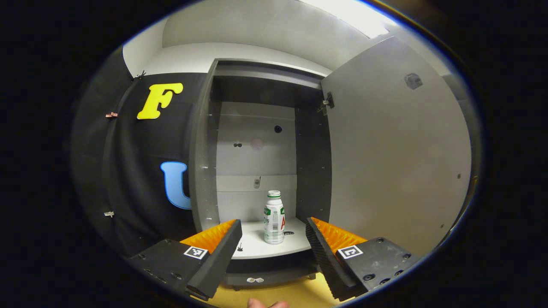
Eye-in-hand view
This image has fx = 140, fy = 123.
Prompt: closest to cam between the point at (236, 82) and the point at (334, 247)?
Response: the point at (334, 247)

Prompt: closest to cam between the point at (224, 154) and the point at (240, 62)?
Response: the point at (240, 62)

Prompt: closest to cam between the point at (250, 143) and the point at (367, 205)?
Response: the point at (367, 205)

